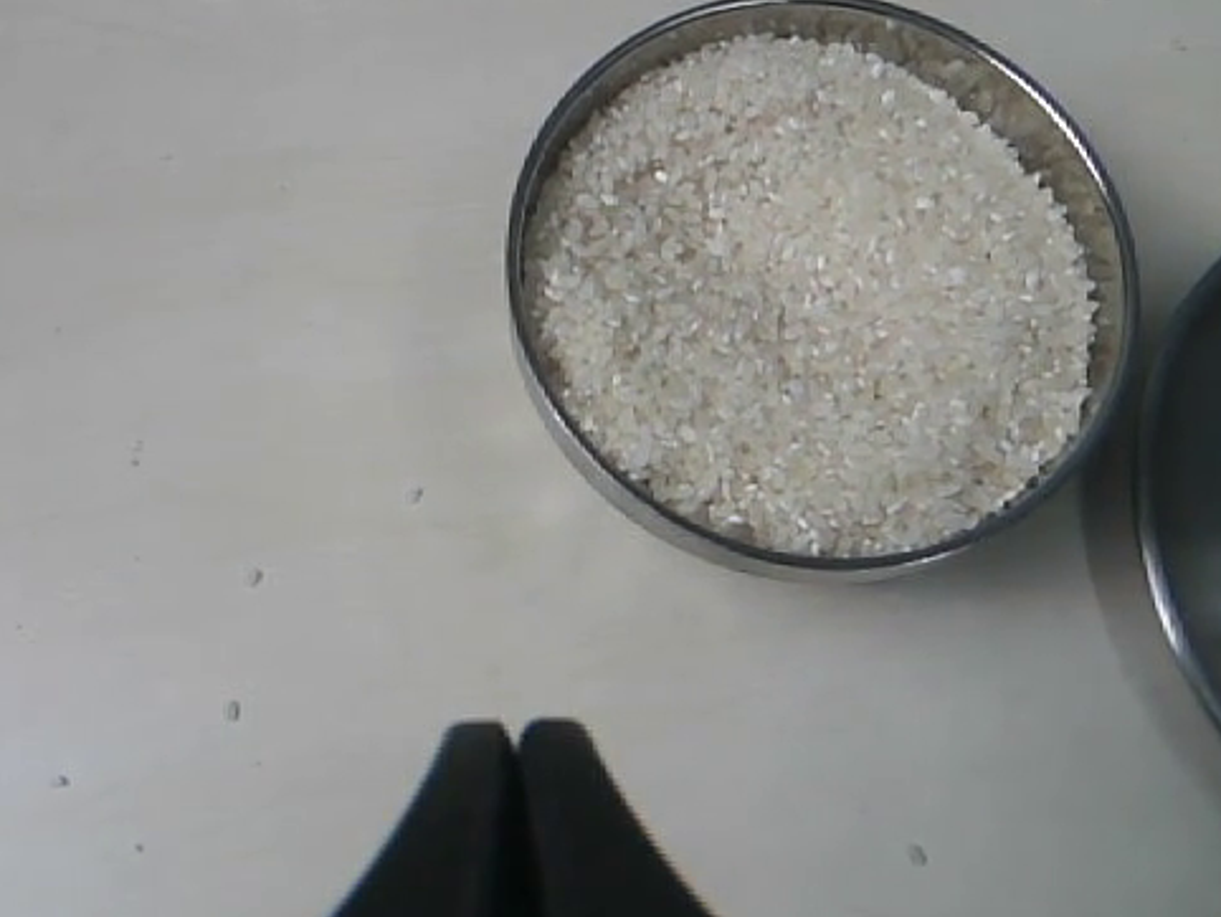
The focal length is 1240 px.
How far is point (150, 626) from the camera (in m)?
0.315
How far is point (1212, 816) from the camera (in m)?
0.305
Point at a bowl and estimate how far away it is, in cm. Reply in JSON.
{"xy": [941, 54], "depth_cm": 29.5}
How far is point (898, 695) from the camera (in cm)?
31.2
